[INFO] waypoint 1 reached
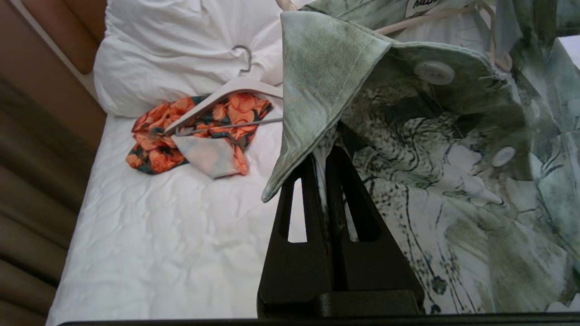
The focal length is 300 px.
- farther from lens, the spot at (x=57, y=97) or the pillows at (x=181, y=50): spot at (x=57, y=97)
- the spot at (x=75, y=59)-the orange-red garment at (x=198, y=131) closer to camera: orange-red garment at (x=198, y=131)
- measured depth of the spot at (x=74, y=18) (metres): 1.31
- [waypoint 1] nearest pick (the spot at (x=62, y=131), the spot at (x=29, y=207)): spot at (x=29, y=207)
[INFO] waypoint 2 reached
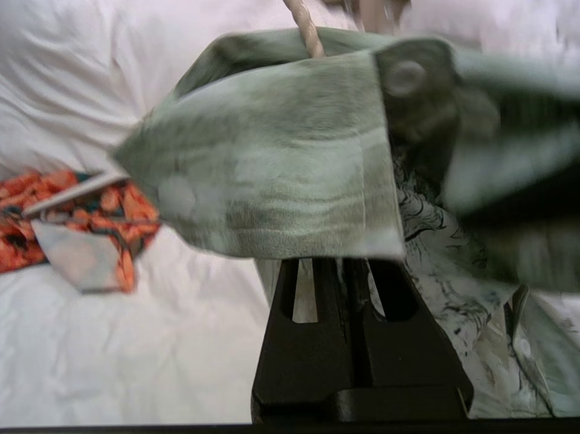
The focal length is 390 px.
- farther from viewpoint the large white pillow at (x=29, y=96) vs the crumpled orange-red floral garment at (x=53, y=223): large white pillow
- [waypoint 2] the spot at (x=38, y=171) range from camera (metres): 0.86
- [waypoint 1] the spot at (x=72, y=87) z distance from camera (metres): 1.38
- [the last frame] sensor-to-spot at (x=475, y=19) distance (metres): 1.19
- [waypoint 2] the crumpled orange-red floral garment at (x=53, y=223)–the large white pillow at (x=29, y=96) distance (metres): 0.34
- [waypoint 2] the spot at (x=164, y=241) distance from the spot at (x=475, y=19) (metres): 1.13
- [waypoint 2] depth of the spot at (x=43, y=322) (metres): 0.56
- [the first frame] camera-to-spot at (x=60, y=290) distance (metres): 0.56
